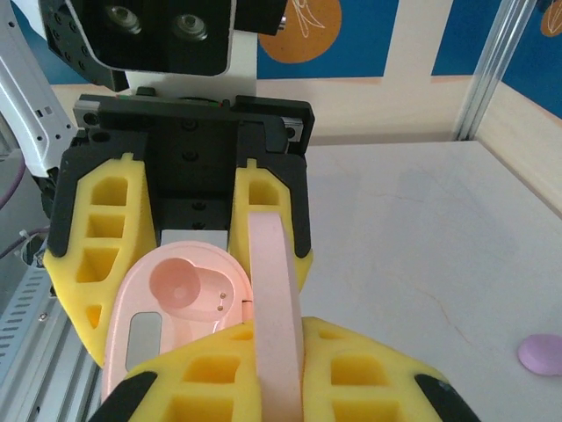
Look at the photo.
In this image, which is closer: the spot at pixel 438,180 or the spot at pixel 23,126?
Answer:
The spot at pixel 23,126.
In this image, which is closer: the spot at pixel 413,374 or the spot at pixel 473,274?
Answer:
The spot at pixel 413,374.
In this image, which is closer: the spot at pixel 186,88 or the spot at pixel 59,192?
Answer:
The spot at pixel 59,192.
what is distance of the spot at pixel 192,56 to the camera
Answer:
10 centimeters.
Calculate the distance from the spot at pixel 438,180 to the spot at pixel 473,274.
Answer:
23 centimeters.
How far is it from the spot at pixel 192,56 over to the spot at pixel 413,374?
Answer:
10 centimeters.
